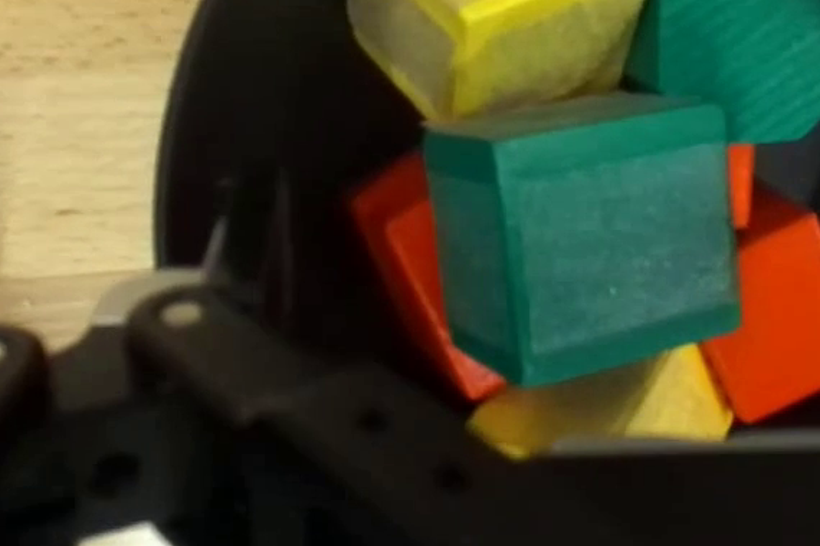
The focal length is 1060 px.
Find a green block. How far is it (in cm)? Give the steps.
Position in the image: (623, 256)
Edge pixels: (439, 260), (731, 216)
Span in the image = √((731 − 439)² + (260 − 216)²) = 295 px
Actual span ≈ 4.6 cm
Distance from the camera = focal length × actual span ÷ span in the image = 1060 × 4.6 ÷ 295 = 16.5 cm
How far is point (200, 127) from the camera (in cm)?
15.4
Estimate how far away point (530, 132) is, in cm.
15.1
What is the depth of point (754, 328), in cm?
19.5
